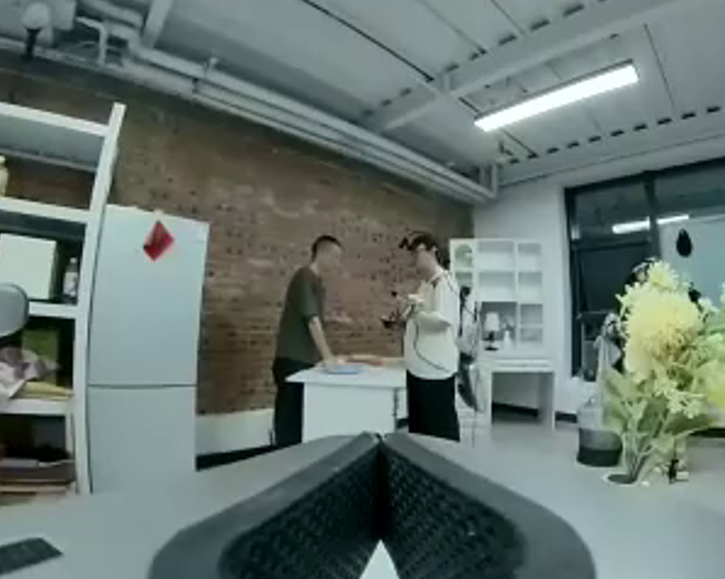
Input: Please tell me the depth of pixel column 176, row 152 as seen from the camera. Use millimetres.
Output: 2280 millimetres
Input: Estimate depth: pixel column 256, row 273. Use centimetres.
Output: 266.1 centimetres
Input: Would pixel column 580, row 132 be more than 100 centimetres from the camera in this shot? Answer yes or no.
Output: yes
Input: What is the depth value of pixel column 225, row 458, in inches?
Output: 95.2 inches
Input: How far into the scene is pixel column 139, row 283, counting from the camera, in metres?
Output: 1.612 metres
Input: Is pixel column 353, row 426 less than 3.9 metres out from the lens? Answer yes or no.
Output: yes
